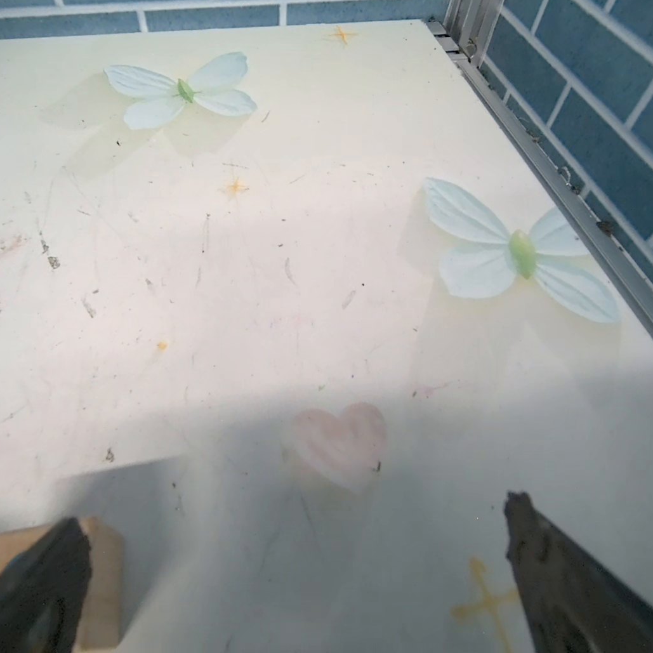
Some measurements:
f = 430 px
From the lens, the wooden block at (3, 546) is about 4.7 inches away.
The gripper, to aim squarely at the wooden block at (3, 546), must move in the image down.
